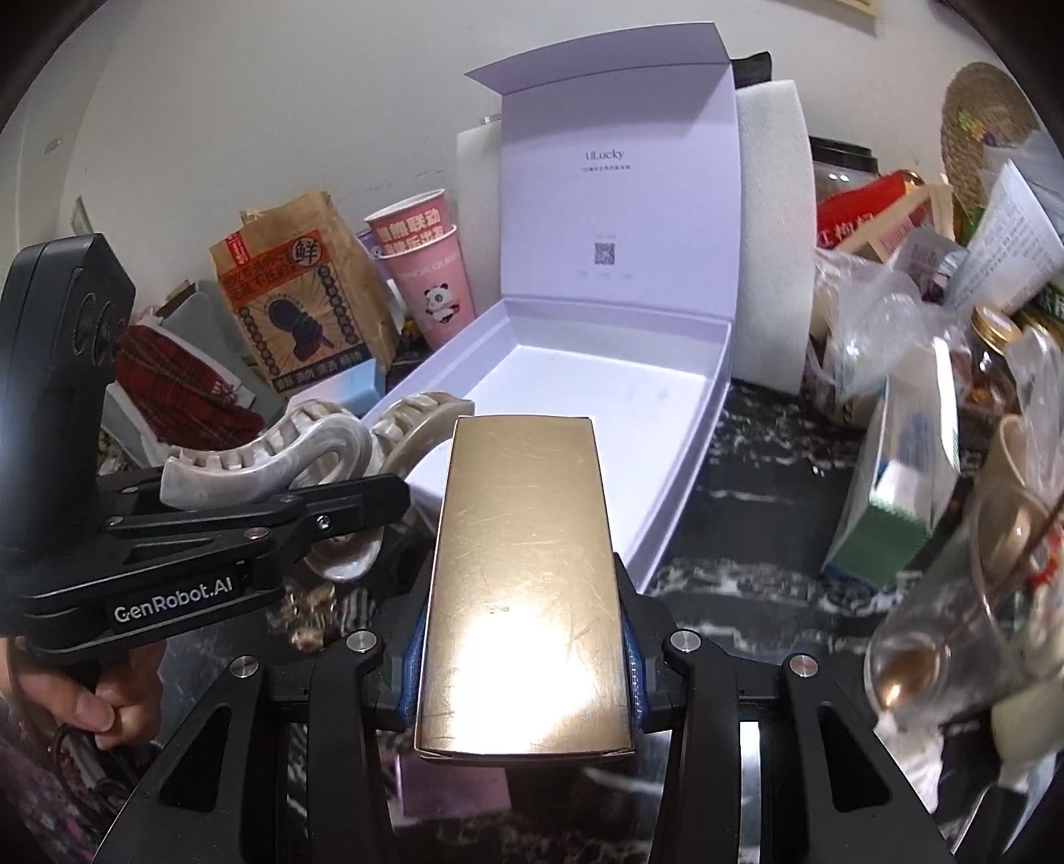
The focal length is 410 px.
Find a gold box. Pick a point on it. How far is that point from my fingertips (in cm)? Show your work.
Where the fingertips would meet: pixel (528, 566), depth ~ 12.9 cm
Gold box: pixel (523, 667), depth ~ 7.7 cm
Forward = object depth - fingertip depth = 7.7 - 12.9 = -5.2 cm
Right of the fingertips ~ -0.1 cm
Down from the fingertips ~ 0.8 cm
Distance = sqrt(forward**2 + right**2 + down**2) = sqrt((-5.2)**2 + (-0.1)**2 + 0.8**2) = 5.3 cm
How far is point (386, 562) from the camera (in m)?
0.240
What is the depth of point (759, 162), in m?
0.205
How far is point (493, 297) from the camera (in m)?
0.422
